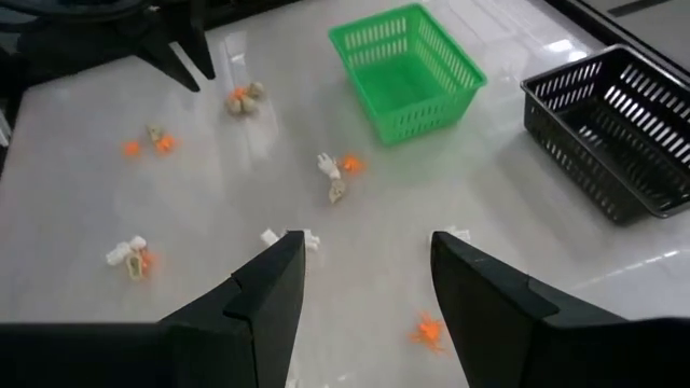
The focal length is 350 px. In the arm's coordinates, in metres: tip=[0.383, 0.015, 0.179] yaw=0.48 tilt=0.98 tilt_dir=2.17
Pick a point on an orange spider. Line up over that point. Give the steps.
Orange spider: pixel (427, 334)
Going straight down, the gripper lands at: (398, 357)
Error right in the picture ≈ 0.023 m
Error up in the picture ≈ 0.016 m
Picture right, in the arm's axes = (cos(yaw), sin(yaw)) = (cos(0.48), sin(0.48)) = (0.887, 0.462)
Picture up, in the arm's axes = (-sin(yaw), cos(yaw)) = (-0.462, 0.887)
Move = error right * picture right + error up * picture up = 0.023 * (0.887, 0.462) + 0.016 * (-0.462, 0.887) = (0.013, 0.025) m
Goal = tip + move = (0.383, 0.015) + (0.013, 0.025) = (0.396, 0.040) m
Length of the move = sqrt(0.013^2 + 0.025^2) = 0.028 m
Lined up before the move (within 0.02 m)? 0.028 >= 0.02, so no
